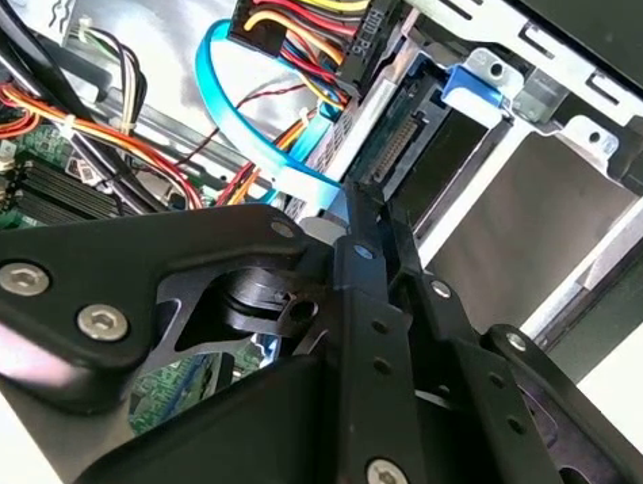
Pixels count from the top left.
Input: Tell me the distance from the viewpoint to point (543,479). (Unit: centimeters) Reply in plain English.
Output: It's about 7.3 centimetres away.
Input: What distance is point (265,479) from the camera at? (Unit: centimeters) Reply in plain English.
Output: The depth is 6.5 centimetres.
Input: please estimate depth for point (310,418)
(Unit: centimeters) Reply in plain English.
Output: Depth: 7.7 centimetres.
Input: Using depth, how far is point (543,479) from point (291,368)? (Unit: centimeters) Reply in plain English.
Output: Just about 4.0 centimetres.
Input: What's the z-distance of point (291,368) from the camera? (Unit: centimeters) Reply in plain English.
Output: About 8.5 centimetres.
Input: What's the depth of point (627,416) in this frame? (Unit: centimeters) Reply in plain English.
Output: I'd estimate 42.0 centimetres.
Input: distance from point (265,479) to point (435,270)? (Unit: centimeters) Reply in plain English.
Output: The distance is about 25.7 centimetres.
